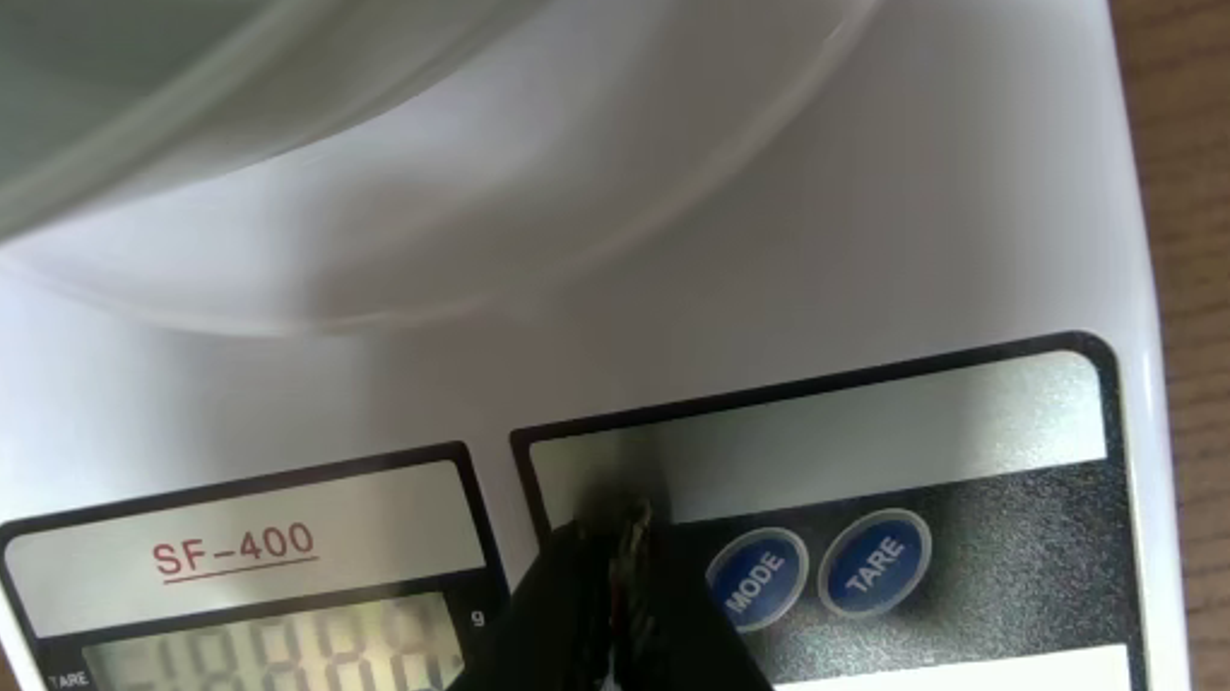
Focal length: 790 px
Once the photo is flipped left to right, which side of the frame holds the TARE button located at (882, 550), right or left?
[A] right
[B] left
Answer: B
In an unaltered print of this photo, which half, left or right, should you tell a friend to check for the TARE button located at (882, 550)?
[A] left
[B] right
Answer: B
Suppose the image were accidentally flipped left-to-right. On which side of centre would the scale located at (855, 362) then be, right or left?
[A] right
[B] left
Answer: B
